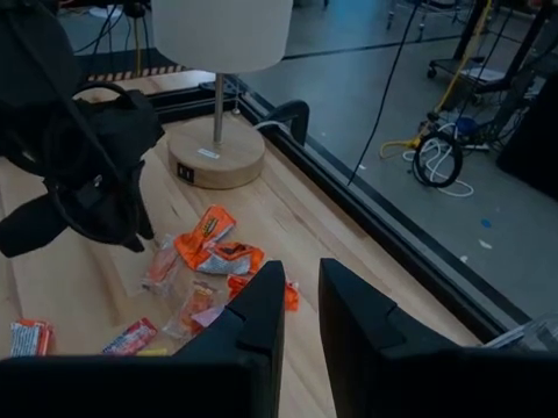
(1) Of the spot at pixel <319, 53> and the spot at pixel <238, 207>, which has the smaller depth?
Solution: spot at pixel <238, 207>
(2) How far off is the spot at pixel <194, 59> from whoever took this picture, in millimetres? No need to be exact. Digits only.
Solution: 399
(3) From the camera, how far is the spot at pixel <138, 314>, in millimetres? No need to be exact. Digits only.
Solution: 358
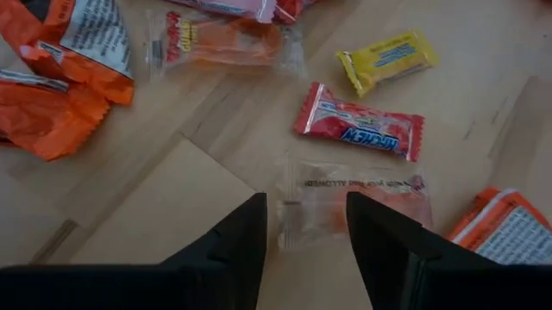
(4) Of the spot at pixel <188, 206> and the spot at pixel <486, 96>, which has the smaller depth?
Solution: spot at pixel <188, 206>
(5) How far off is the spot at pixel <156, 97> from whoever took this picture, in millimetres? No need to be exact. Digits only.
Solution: 121
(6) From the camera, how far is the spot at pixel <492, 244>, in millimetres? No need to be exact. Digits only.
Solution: 118
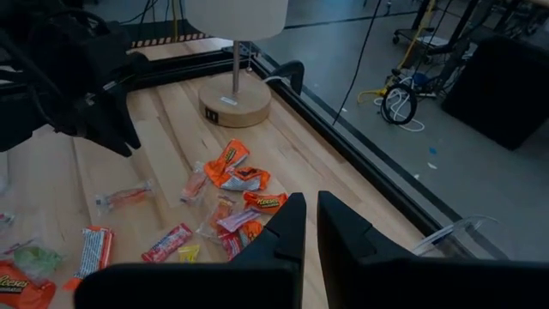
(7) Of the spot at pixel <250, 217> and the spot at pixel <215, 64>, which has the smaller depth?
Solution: spot at pixel <250, 217>
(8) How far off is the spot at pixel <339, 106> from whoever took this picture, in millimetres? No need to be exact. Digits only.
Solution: 2122
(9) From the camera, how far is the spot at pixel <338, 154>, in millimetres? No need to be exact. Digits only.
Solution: 499
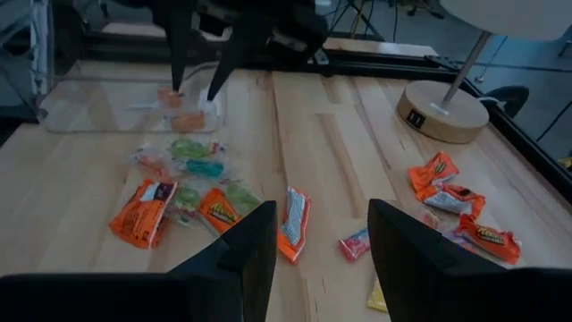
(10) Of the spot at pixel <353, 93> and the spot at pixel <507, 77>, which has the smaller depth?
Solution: spot at pixel <353, 93>
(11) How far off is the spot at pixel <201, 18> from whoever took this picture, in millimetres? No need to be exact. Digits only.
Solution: 246
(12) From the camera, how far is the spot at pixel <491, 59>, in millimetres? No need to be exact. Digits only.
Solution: 3049
